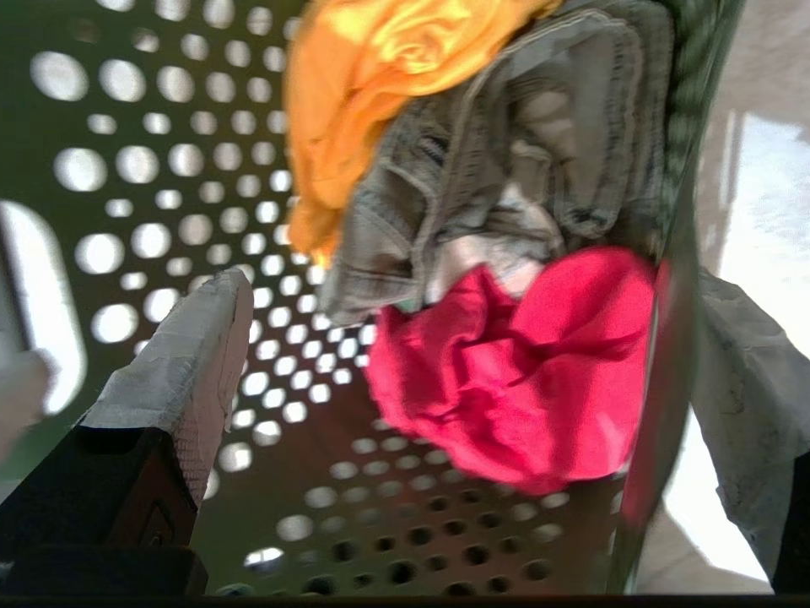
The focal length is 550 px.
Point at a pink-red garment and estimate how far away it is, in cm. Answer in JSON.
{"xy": [506, 377], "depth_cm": 34.2}
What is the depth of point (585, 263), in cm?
32.9
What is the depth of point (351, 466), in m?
0.39
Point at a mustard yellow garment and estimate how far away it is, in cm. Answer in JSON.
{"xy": [383, 51], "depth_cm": 30.5}
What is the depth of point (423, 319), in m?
0.37
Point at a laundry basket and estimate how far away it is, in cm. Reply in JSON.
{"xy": [135, 150], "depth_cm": 27.9}
